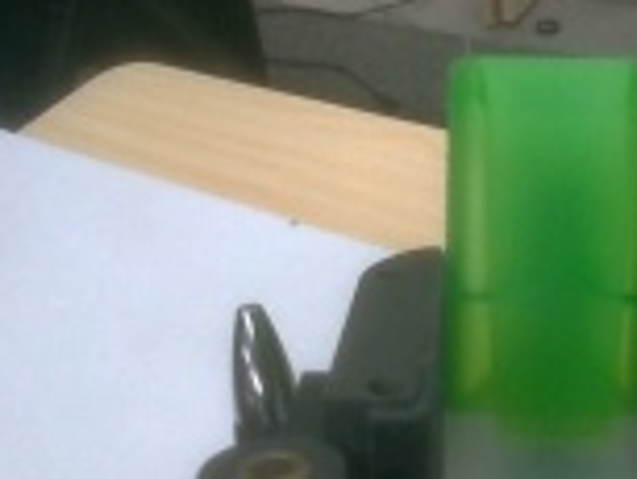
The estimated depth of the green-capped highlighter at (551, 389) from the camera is 8cm.
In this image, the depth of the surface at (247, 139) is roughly 45cm.
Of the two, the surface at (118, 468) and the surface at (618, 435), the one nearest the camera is the surface at (618, 435).
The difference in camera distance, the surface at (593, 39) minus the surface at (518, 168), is 158cm.
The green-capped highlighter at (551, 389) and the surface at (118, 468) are 23cm apart.
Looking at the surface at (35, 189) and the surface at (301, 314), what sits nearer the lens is the surface at (301, 314).
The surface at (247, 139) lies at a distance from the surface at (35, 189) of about 10cm.
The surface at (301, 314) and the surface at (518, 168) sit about 24cm from each other.
